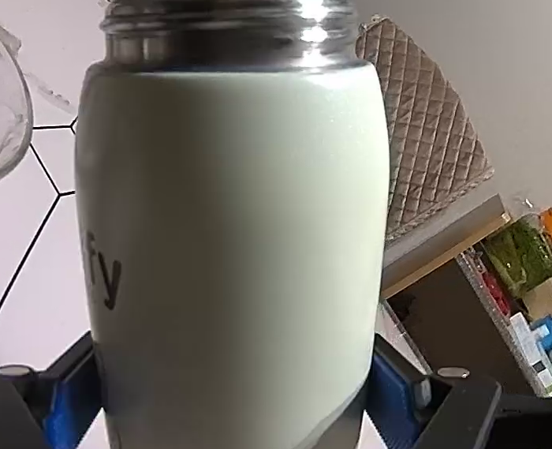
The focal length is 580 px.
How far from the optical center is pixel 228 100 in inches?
3.05

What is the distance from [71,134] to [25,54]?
0.208 ft

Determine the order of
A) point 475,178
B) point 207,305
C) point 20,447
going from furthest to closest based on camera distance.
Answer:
point 475,178, point 207,305, point 20,447

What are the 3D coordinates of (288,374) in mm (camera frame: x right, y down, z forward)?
(2, 24, 95)

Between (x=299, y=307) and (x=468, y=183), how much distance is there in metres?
1.209

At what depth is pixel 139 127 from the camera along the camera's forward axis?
0.082 meters

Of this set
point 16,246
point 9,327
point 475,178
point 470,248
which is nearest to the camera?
point 9,327

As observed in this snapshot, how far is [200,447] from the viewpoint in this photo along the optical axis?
0.326 ft

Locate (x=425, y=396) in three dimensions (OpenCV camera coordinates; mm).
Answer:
(26, 30, 98)

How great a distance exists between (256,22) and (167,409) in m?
0.065

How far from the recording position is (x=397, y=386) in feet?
0.346

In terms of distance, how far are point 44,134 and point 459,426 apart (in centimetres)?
28.7

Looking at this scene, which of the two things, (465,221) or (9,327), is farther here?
(465,221)

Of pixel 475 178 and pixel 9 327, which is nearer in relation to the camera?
pixel 9 327

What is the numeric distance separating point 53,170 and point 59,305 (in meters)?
0.084

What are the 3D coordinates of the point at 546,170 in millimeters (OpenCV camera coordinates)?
(631, -119, 1277)

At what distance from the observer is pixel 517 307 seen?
116.1 centimetres

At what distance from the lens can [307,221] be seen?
0.088 m

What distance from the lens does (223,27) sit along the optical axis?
0.255 ft

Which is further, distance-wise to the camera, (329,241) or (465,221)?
(465,221)

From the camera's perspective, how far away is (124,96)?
0.082 metres

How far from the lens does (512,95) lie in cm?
128.1

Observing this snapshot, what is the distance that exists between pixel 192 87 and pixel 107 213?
0.087 feet
